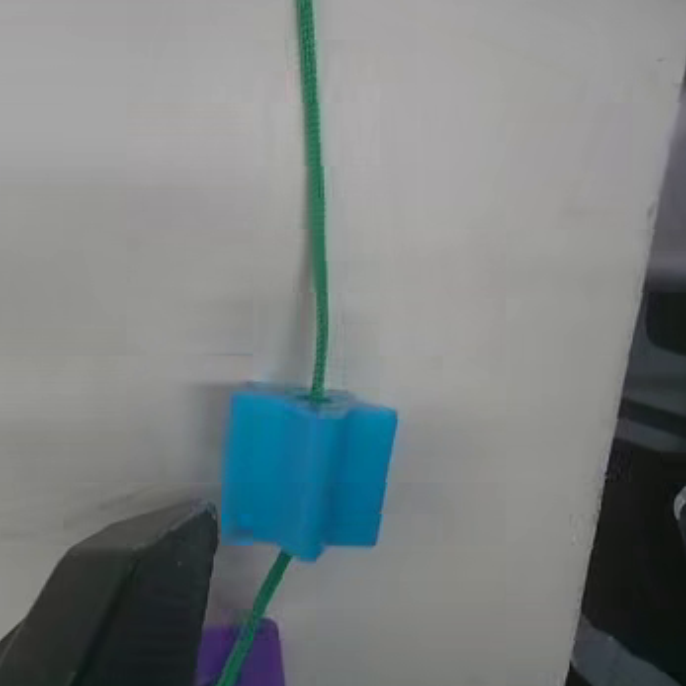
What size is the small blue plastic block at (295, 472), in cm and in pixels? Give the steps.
Physical size ≈ 2.4 cm
Endpoints: (227, 466), (386, 482)
Apparent size = √((386 - 227)² + (482 - 466)²) = 160 px
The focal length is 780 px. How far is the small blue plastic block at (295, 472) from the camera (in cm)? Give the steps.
Depth = focal length × physical size / apparent size = 780 × 2.4 / 160 = 11.7 cm
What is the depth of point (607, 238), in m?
0.148
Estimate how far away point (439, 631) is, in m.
0.165
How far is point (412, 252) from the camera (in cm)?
13.4
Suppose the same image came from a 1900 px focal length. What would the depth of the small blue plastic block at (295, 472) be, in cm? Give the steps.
Depth = focal length × physical size / apparent size = 1900 × 2.4 / 160 = 28.5 cm
